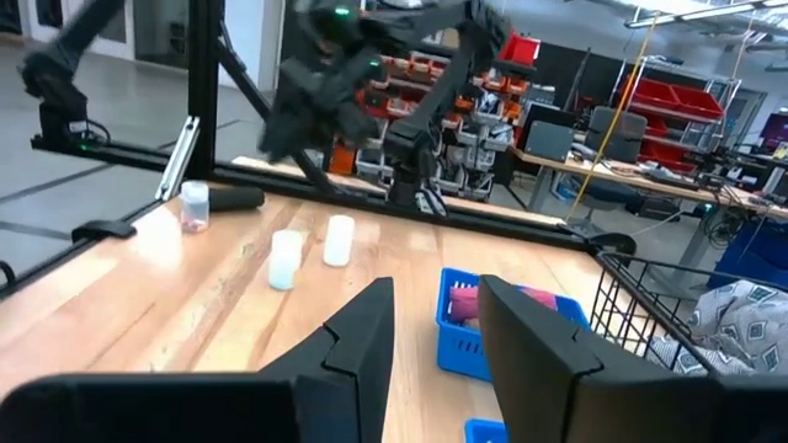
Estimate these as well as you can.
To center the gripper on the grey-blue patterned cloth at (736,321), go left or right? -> right
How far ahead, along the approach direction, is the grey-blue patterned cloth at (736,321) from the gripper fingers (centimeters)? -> around 21.7cm
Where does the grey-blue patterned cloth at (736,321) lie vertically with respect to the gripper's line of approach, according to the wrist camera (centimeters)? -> 15.9cm down
